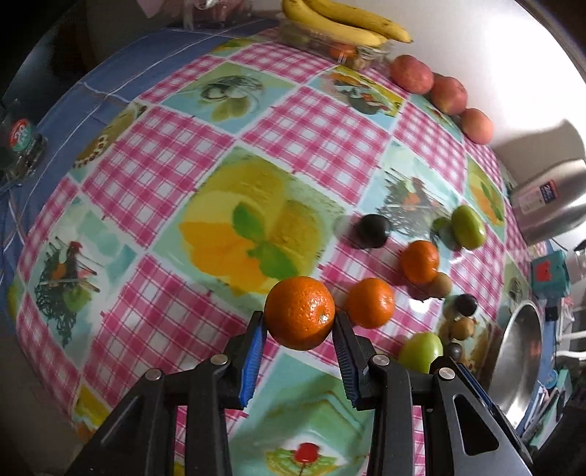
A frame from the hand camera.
1. To land on the orange seen at column 300, row 308, should the green apple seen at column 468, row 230 move up or down on screen?
down
2. Is the orange seen at column 300, row 308 closer to the camera than the green apple? Answer closer if so, farther if not.
closer
3. To bring the green apple to the orange seen at column 300, row 308, should the robot move it toward the left or the right side of the image?
left
